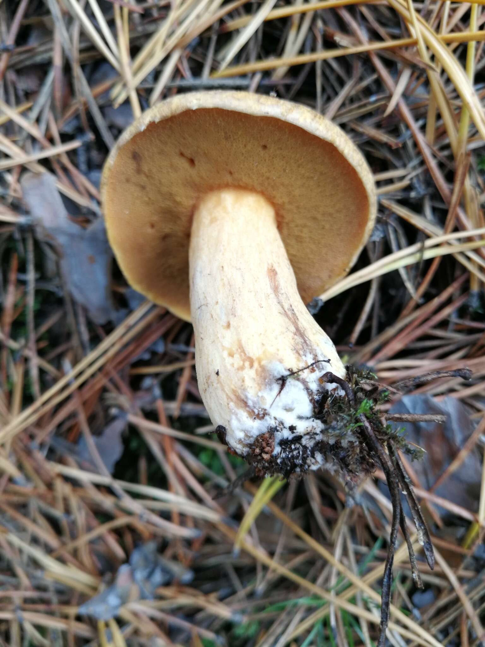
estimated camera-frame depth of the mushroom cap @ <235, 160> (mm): 136
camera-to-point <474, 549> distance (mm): 147
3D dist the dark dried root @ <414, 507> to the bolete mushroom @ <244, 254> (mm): 77
